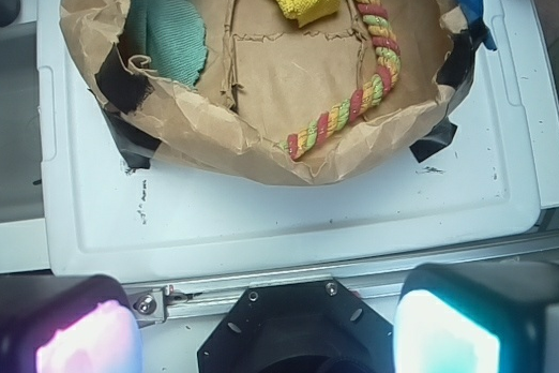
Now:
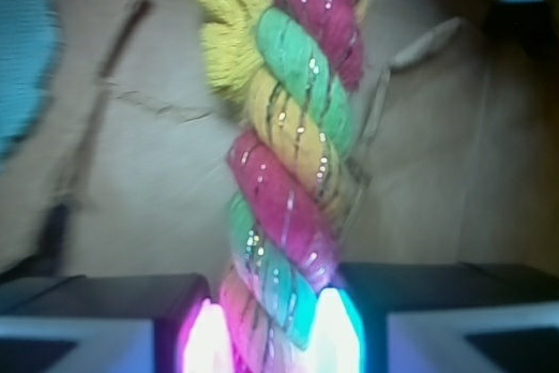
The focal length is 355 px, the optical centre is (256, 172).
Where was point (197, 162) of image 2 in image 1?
[285, 55]
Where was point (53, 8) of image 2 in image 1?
[196, 9]
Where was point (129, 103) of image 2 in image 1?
[246, 40]
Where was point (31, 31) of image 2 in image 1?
[193, 21]
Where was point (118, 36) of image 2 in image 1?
[230, 13]
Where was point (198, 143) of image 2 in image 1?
[283, 47]
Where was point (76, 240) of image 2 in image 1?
[243, 107]
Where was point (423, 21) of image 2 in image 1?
out of view
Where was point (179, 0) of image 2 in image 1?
out of view
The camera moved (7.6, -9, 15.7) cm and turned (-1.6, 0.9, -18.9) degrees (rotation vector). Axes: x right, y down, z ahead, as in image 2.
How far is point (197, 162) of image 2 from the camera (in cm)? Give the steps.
Match in image 1: (285, 55)
Lens distortion: small
With the camera's turn undone = (285, 55) rotated by (1.6, -0.9, 18.9) degrees = (318, 59)
Parallax in x = 318 − 197 = 121 px
Pixels from centre = 318 − 256 = 62 px
Depth = (focal length × move right − pixels from centre × move ahead) / parallax = (355 × 7.6 − 62 × 15.7) / 121 = (2698 − 973.4) / 121 = 1724.6 / 121 = 14.3 cm
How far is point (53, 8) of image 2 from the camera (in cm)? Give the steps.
Match in image 1: (196, 9)
Lens distortion: too large to triangulate
Depth ≈ 13.9 cm
